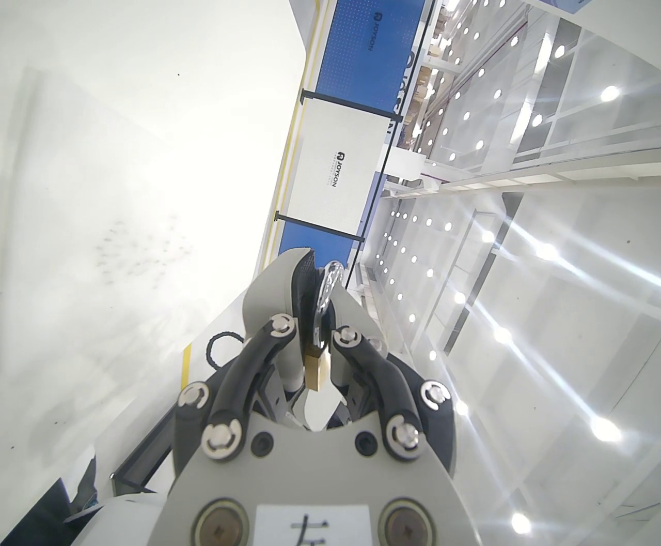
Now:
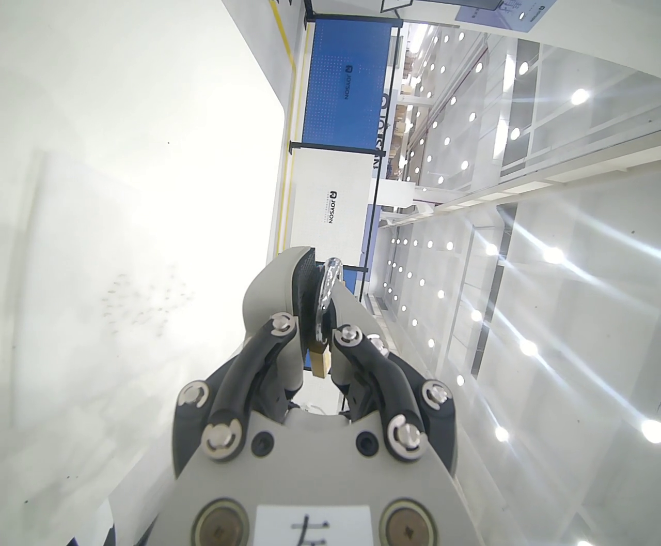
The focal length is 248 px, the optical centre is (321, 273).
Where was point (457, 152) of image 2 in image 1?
[475, 129]
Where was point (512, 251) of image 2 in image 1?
[507, 241]
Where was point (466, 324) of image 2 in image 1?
[448, 305]
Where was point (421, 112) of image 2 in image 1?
[446, 79]
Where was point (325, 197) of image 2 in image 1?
[331, 157]
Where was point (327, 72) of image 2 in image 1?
[353, 16]
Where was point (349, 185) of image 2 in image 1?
[359, 148]
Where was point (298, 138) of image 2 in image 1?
[312, 87]
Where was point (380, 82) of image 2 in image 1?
[410, 38]
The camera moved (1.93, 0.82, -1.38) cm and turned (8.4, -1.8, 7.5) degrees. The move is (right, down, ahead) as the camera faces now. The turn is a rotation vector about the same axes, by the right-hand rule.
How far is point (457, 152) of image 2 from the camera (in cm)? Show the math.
Match in image 1: (475, 129)
Lens distortion: small
Corrected for the turn = (475, 129) rotated by (-8.4, 1.8, -7.5) degrees = (457, 154)
Shift in y = 154 - 152 = 2 px, too small to triangulate
Depth ≈ 706.2 cm
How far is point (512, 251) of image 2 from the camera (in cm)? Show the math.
Match in image 1: (507, 241)
Lens distortion: small
Corrected for the turn = (507, 241) rotated by (-8.4, 1.8, -7.5) degrees = (513, 252)
Shift in x = 513 - 512 = 1 px, too small to triangulate
Depth ≈ 620.4 cm
